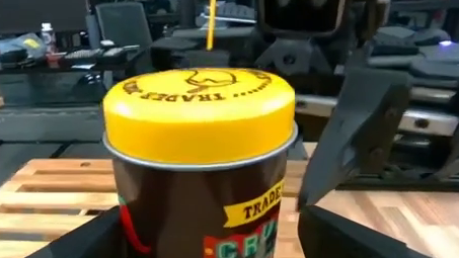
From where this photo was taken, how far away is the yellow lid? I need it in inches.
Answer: 2.6 inches
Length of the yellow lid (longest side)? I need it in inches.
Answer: 1.7 inches
